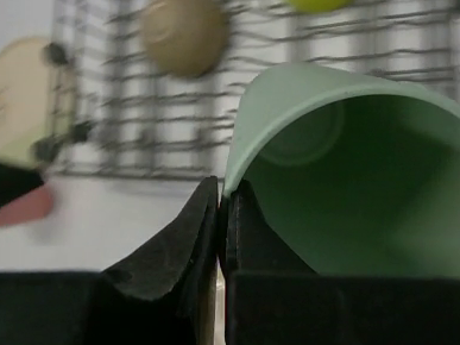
> The tan bowl at (184, 32) is fixed in place; which horizontal direction should the mint-green cup be shifted to reach it?
left
> Does the tan bowl at (184, 32) measure narrower than 6 cm?
no
> Which way in the image, up or down, should the robot move the tan bowl at (184, 32) to put it at the mint-green cup?
down
> Camera-relative depth: does the mint-green cup move closer or farther to get to the tan bowl at (184, 32)?
farther
